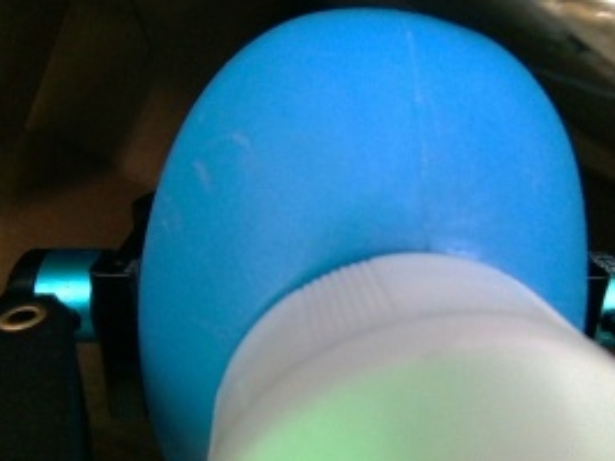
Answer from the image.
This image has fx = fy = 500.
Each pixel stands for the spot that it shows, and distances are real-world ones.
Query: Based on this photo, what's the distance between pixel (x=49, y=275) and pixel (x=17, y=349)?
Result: Estimated: 2.1 cm.
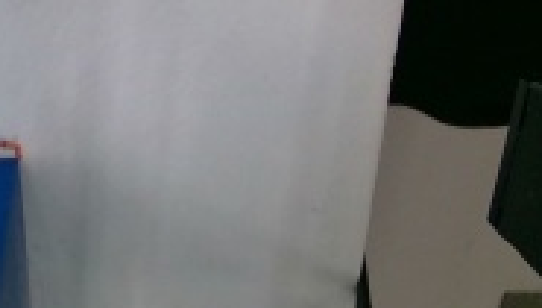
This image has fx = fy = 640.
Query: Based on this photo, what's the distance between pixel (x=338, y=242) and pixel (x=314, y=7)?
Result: Estimated: 10.2 cm.
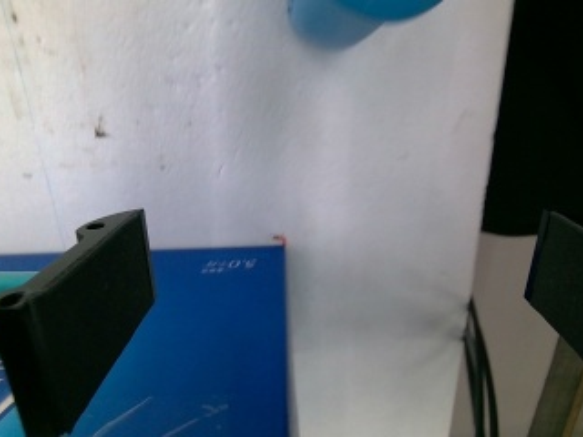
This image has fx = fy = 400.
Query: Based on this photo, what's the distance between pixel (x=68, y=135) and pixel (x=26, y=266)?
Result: Estimated: 9.0 cm.
